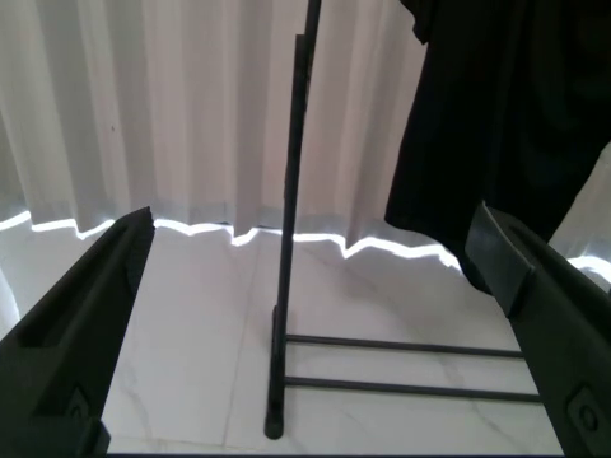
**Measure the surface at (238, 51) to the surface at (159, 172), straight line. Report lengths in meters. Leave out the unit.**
0.500

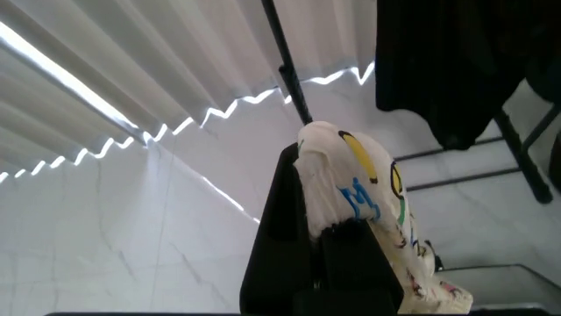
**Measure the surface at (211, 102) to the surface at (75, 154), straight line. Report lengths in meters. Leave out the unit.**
1.050

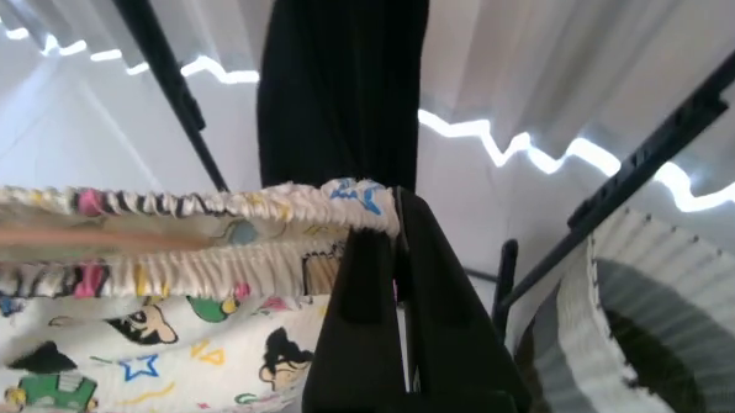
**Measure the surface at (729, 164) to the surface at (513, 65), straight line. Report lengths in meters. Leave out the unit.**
0.710

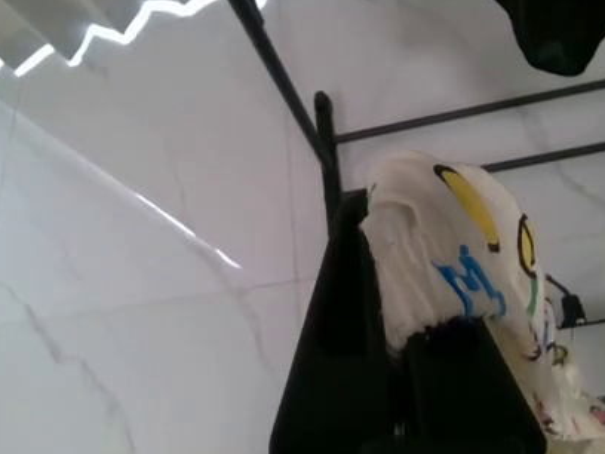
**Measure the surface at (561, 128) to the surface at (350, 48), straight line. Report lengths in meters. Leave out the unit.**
0.526

